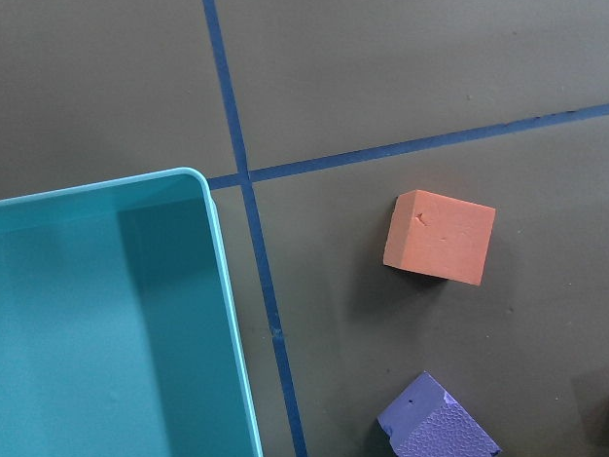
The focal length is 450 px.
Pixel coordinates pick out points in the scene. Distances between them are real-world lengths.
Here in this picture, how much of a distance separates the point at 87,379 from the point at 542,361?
0.39 metres

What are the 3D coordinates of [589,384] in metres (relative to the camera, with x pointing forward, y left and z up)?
(0.406, -0.258, -0.141)

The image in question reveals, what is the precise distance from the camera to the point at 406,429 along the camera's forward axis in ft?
1.14

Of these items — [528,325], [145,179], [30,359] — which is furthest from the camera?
[528,325]

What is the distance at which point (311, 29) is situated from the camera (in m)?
0.39

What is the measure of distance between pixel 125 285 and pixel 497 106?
35.5 centimetres

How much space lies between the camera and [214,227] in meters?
0.28

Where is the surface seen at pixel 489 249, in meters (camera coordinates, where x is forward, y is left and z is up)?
(0.399, -0.164, -0.019)

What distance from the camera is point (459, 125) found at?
0.40m

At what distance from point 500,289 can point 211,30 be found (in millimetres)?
334

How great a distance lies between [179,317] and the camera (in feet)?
1.24

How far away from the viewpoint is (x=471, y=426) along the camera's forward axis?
0.34 metres

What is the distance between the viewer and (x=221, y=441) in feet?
1.24

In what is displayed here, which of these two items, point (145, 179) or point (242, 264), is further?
point (242, 264)

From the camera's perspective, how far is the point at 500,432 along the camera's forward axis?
400 mm

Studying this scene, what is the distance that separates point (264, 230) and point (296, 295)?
62 millimetres

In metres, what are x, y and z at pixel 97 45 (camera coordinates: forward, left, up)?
(0.373, 0.170, 0.150)

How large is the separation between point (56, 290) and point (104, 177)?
0.327 feet

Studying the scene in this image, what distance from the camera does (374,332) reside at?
1.283 feet

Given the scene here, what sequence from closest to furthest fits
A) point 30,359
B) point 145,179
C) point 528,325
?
point 145,179 → point 30,359 → point 528,325

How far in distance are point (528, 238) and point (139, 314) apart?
0.34 metres

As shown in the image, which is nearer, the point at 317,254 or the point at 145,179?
the point at 145,179

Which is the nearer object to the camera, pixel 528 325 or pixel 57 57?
pixel 57 57
